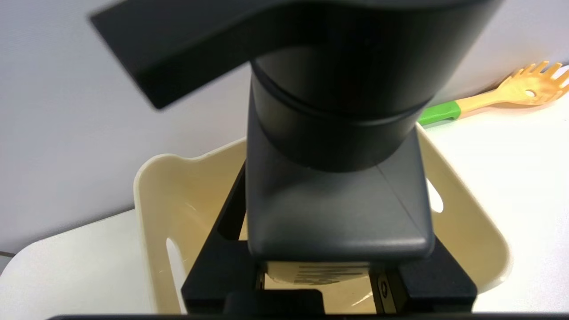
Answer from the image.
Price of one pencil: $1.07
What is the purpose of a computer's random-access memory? Random-access memory temporarily holds the data and programs that the computer is currently using.
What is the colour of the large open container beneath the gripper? The container is cream or pale yellow.
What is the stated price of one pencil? The stated price of one pencil is $1.07.
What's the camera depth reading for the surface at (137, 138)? 7 inches
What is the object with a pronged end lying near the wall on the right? A pasta server
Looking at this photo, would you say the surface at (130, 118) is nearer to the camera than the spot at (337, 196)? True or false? false
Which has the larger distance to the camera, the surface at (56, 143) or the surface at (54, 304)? the surface at (54, 304)
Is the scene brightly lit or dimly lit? The scene is brightly lit.
